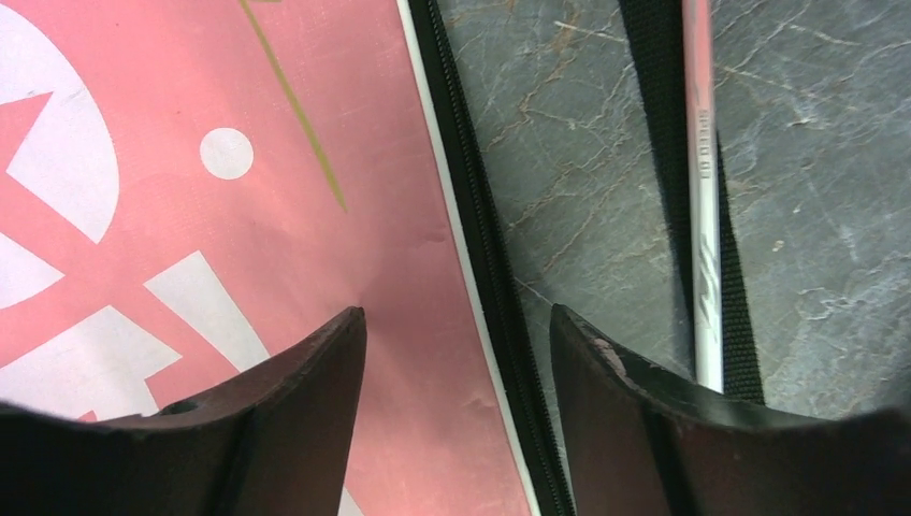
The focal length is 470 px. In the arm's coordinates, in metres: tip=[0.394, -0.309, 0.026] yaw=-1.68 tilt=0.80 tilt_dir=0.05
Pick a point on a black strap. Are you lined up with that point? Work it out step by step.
Black strap: at (655, 59)
Going straight down, the gripper lands at: (457, 316)
Offset right in the image ≈ 0.061 m
Offset up in the image ≈ 0.079 m
Image right, in the arm's axes = (cos(yaw), sin(yaw)) = (cos(-1.68), sin(-1.68)) = (-0.109, -0.994)
Image up, in the arm's axes = (-sin(yaw), cos(yaw)) = (0.994, -0.109)
Move = offset right * image right + offset up * image up = 0.061 * (-0.109, -0.994) + 0.079 * (0.994, -0.109) = (0.072, -0.069) m
Target = tip + move = (0.394, -0.309) + (0.072, -0.069) = (0.466, -0.378) m
Distance to move = sqrt(0.072^2 + (-0.069)^2) = 0.100 m
Lined up (within 0.02 m)? 0.100 >= 0.02, so no
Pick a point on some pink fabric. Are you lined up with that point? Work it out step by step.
Pink fabric: at (165, 56)
Going straight down, the gripper lands at: (457, 316)
Offset right in the image ≈ -0.087 m
Offset up in the image ≈ 0.081 m
Image right, in the arm's axes = (cos(yaw), sin(yaw)) = (cos(-1.68), sin(-1.68)) = (-0.109, -0.994)
Image up, in the arm's axes = (-sin(yaw), cos(yaw)) = (0.994, -0.109)
Move = offset right * image right + offset up * image up = -0.087 * (-0.109, -0.994) + 0.081 * (0.994, -0.109) = (0.090, 0.078) m
Target = tip + move = (0.394, -0.309) + (0.090, 0.078) = (0.484, -0.231) m
Distance to move = sqrt(0.090^2 + 0.078^2) = 0.119 m
Lined up (within 0.02 m)? 0.119 >= 0.02, so no
